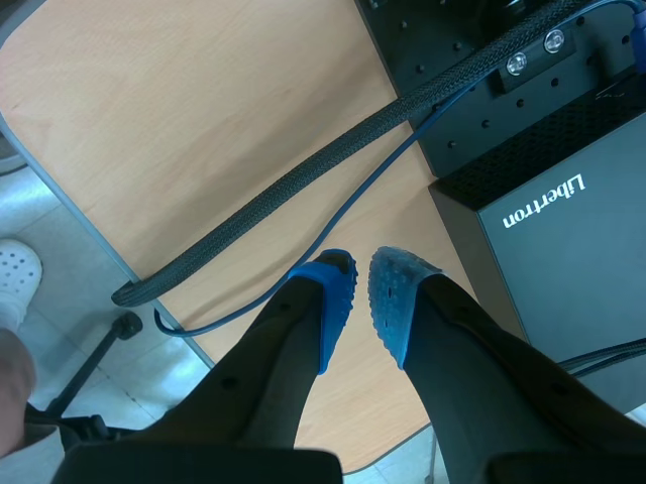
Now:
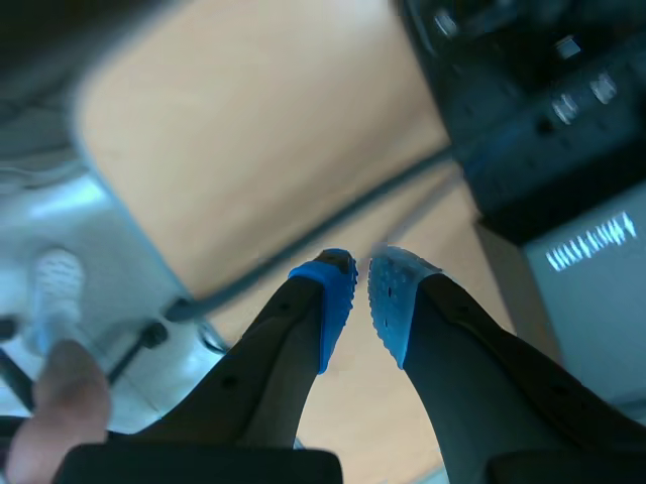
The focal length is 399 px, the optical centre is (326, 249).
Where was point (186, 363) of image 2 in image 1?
[163, 352]
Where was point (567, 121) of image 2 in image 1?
[517, 75]
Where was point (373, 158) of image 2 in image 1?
[323, 123]
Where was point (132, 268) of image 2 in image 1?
[99, 258]
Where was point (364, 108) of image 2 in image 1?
[310, 69]
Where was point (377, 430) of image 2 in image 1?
[345, 403]
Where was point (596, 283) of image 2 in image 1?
[550, 241]
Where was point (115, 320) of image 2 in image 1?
[85, 312]
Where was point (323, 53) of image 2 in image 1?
out of view
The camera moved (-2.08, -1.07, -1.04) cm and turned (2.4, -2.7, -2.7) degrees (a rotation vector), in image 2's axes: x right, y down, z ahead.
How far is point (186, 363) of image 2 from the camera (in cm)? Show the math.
In image 1: (163, 352)
Lens distortion: small
Without the rotation = (163, 352) rotated by (-2.4, 2.7, 2.7) degrees = (178, 361)
Shift in x = 178 - 186 = -8 px, too small to triangulate
Estimated depth ~ 110.3 cm
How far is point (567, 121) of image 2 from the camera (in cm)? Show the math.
In image 1: (517, 75)
Lens distortion: small
Without the rotation = (517, 75) rotated by (-2.4, 2.7, 2.7) degrees = (545, 100)
Shift in x = 545 - 567 = -22 px
Pixels from centre = 545 - 326 = 219 px
Depth = (focal length * move right - pixels from centre * move ahead) / shift = (399 * (-2.08) - 219 * (-1.04)) / (-22) = (-829.92 - (-227.76)) / (-22) = -602.16 / (-22) = 27.4 cm
